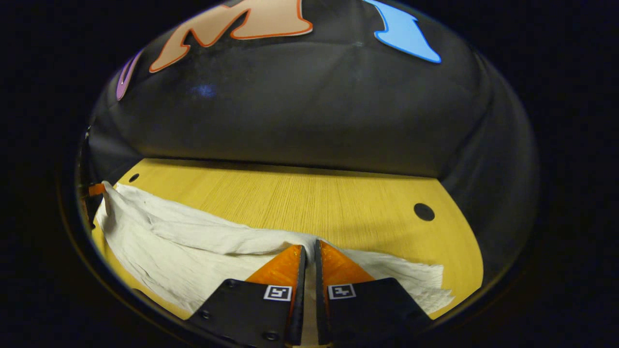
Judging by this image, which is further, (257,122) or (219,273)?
(257,122)

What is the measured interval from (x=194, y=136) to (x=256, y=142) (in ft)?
0.513

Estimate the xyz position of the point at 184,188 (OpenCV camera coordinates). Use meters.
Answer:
(-0.271, 0.027, 0.250)

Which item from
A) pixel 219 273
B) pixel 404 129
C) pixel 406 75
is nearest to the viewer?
pixel 219 273

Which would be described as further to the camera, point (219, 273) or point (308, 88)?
point (308, 88)

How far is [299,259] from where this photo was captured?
11.0 centimetres

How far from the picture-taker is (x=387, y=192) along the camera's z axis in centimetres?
30.6

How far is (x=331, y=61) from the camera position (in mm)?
185

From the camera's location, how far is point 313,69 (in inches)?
7.68

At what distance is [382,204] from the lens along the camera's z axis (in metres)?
0.277

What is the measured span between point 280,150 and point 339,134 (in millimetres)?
122

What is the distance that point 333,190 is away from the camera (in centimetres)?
30.5

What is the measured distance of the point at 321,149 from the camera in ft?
0.992

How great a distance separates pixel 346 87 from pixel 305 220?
26.0 centimetres

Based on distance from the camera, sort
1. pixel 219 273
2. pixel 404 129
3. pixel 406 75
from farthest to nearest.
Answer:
pixel 404 129
pixel 406 75
pixel 219 273

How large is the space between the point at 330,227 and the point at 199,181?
11.38 inches

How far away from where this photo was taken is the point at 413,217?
0.803 ft

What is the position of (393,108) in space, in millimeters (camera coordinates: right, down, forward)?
(159, -149, 237)

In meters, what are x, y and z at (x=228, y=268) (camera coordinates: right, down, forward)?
(-0.102, 0.128, 0.142)

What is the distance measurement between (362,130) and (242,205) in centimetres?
26.8

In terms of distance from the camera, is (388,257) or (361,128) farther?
(361,128)

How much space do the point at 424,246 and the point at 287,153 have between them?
0.331 metres

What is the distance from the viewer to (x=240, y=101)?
0.225 metres
